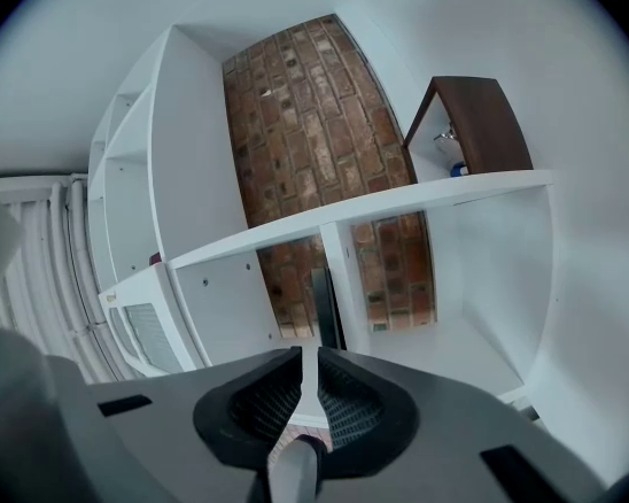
Q: Depth to the spot at column 342, row 188, please.
A: Somewhere near 16.9in.
Q: Pick the farther one: the spot at column 197, row 237 or the spot at column 218, row 133.
A: The spot at column 218, row 133 is farther.
Q: Work out how far the spot at column 450, row 207 is from the camera's viewpoint.
A: I'd estimate 11.8in.
Q: Report the point-to-point distance between the spot at column 208, row 134 and the spot at column 342, row 188.
A: About 14.3in, straight-line.
Q: How much distance separates the camera from the spot at column 208, row 134?
A: Looks like 13.4in.
Q: The spot at column 440, row 217: more than 20in from the lens or not?
A: No
